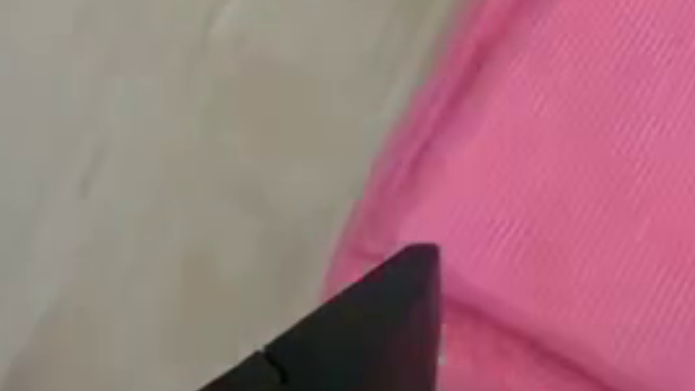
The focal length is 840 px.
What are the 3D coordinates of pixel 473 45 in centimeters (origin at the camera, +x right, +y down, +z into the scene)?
(3.0, -3.6, 19.8)

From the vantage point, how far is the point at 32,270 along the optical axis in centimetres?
19.3

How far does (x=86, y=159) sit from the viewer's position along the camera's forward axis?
0.200 metres

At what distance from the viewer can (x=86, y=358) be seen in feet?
0.612

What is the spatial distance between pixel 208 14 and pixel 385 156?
56mm

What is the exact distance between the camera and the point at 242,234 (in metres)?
0.192

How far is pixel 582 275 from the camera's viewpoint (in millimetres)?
180

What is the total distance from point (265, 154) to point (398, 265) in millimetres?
102

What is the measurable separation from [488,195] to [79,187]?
8.9 cm

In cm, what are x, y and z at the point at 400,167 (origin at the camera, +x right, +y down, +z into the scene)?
(1.2, -0.6, 18.9)

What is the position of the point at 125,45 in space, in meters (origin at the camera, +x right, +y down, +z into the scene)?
(-0.050, -0.035, 0.208)

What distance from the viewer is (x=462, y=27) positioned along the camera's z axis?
20.1 centimetres

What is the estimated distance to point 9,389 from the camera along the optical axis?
0.609ft

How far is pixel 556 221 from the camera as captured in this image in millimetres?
184

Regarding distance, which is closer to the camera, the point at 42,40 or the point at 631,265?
the point at 631,265

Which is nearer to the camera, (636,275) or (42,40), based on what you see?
(636,275)

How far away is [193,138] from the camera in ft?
0.655

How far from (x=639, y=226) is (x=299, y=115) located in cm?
8.2

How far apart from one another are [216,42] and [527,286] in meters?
0.093

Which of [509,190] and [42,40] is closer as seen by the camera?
[509,190]
